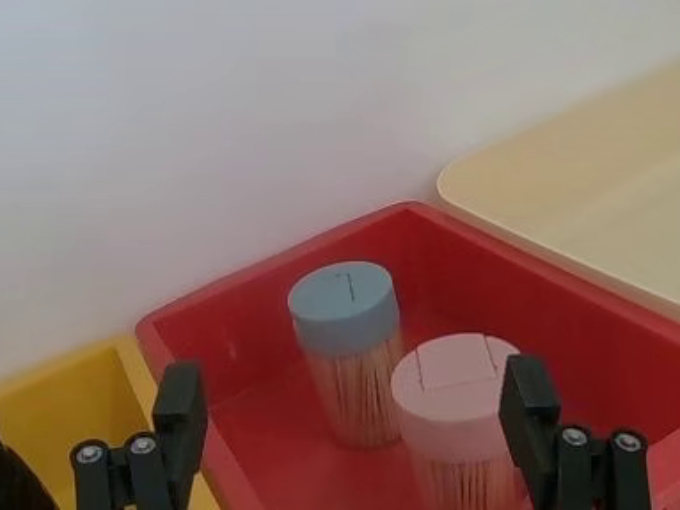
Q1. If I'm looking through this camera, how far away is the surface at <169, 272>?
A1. About 0.400 metres.

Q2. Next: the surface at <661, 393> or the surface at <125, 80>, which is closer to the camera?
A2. The surface at <661, 393>.

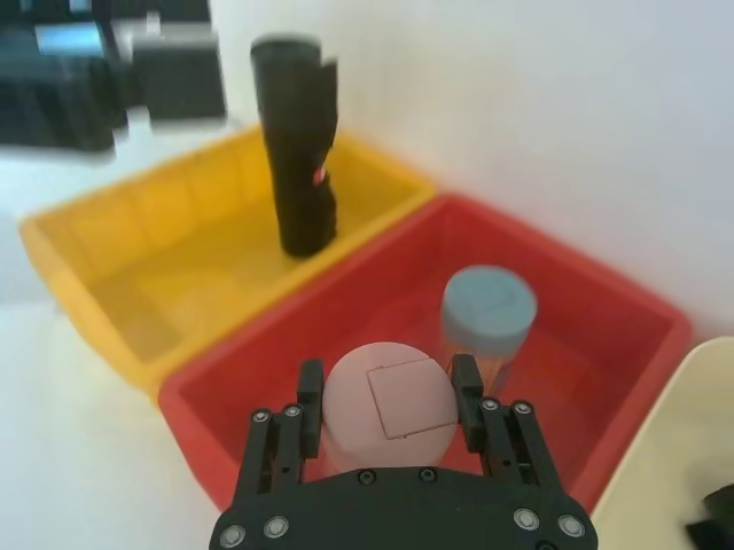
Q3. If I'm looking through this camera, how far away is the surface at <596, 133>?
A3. About 0.278 metres.

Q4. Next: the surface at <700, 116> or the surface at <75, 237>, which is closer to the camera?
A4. The surface at <700, 116>.

